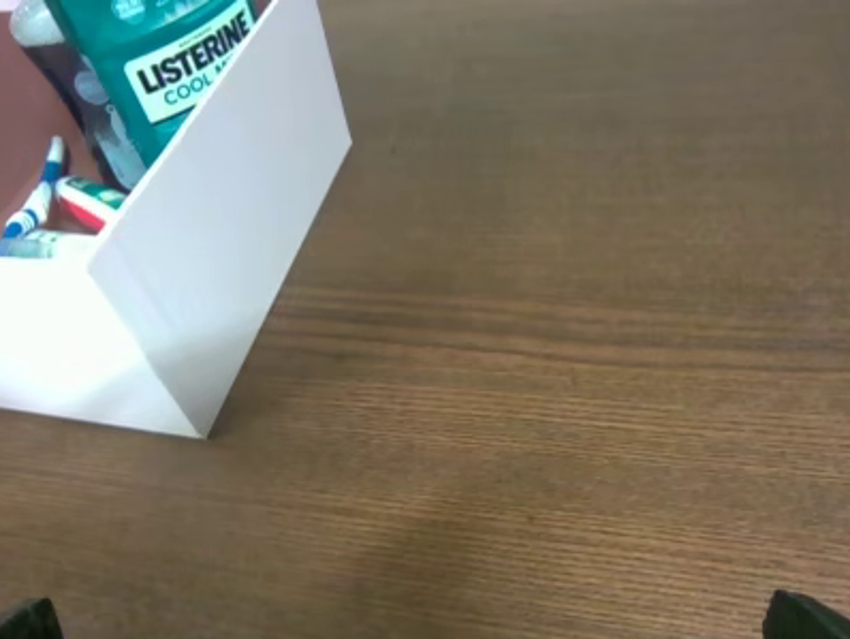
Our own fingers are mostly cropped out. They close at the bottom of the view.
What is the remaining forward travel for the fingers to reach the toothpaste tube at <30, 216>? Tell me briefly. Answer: 26.0 centimetres ahead.
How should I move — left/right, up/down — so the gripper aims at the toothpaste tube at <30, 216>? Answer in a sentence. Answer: Translate 17.7 centimetres to the left and 0.6 centimetres up.
